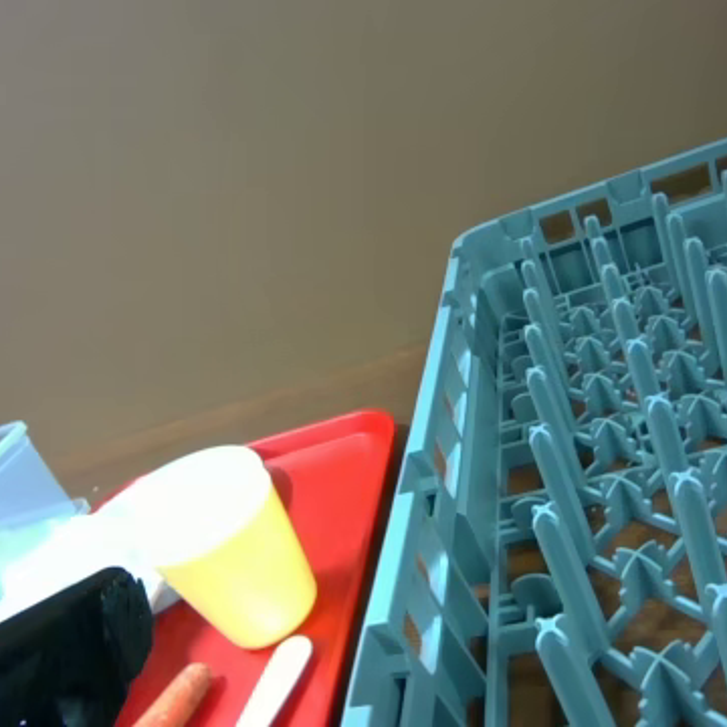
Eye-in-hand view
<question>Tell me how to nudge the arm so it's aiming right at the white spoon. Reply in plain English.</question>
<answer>Correction is 3.4 inches left and 8.5 inches down.</answer>
